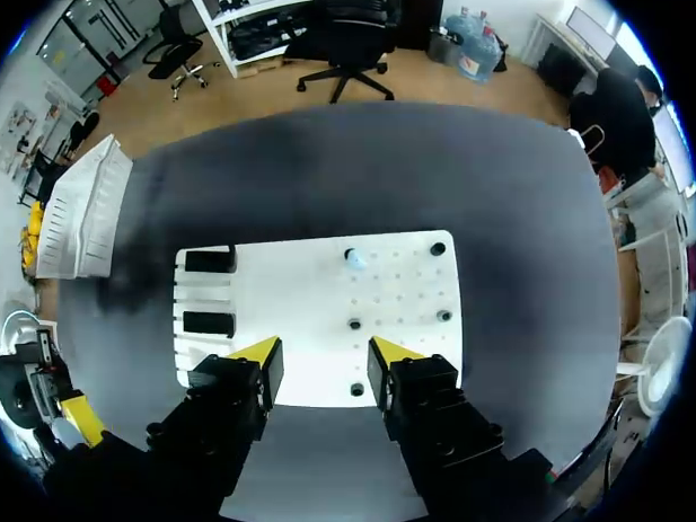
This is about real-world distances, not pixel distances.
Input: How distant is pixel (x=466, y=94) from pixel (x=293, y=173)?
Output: roughly 1608 mm
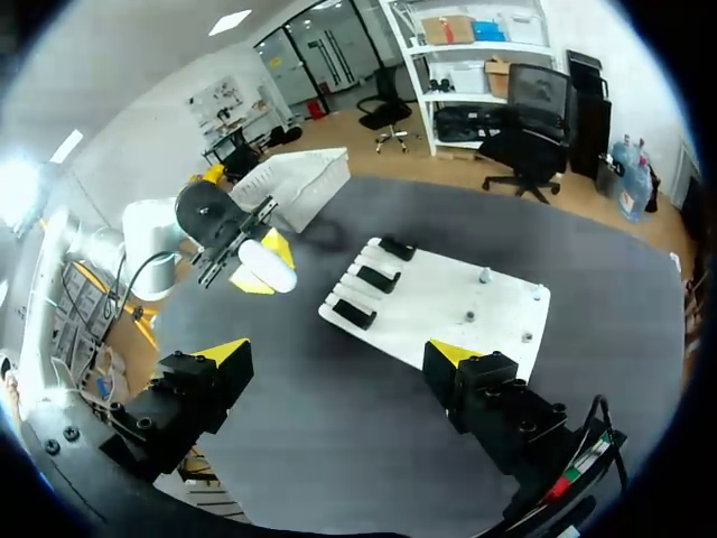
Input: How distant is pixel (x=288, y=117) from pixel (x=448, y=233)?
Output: roughly 5017 mm
